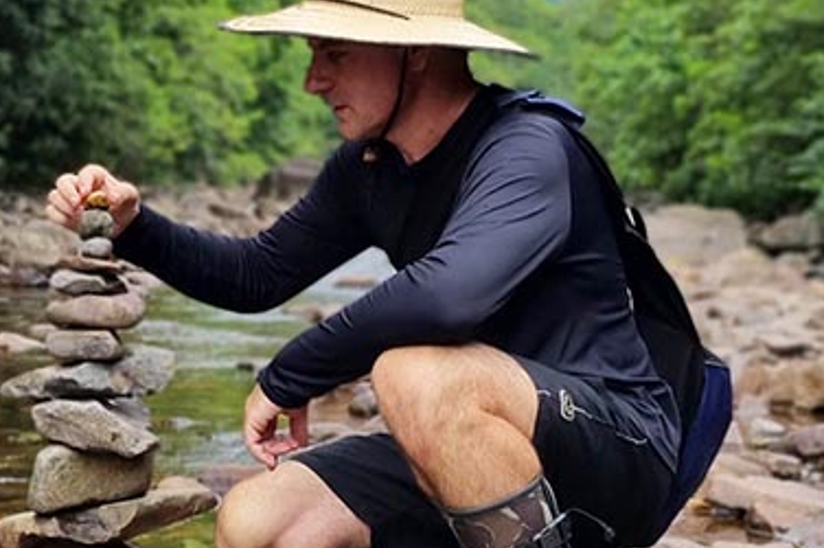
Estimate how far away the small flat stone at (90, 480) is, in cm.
368.4
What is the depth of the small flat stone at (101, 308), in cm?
368.9
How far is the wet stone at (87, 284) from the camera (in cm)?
368.1
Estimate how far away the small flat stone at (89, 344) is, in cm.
370.1
